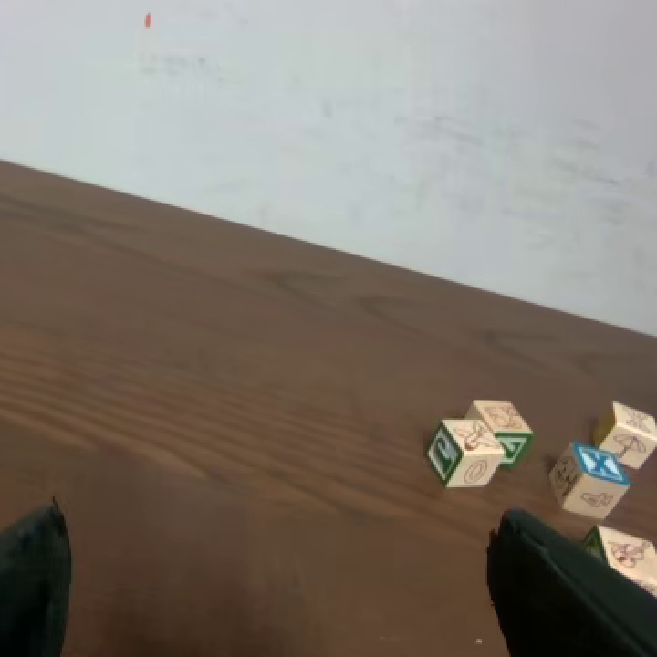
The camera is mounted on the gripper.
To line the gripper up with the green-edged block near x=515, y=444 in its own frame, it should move 15 cm to the right and 15 cm down.
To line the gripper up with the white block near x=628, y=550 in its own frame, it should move 18 cm to the right and 17 cm down.
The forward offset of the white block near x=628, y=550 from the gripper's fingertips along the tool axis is 15 cm.
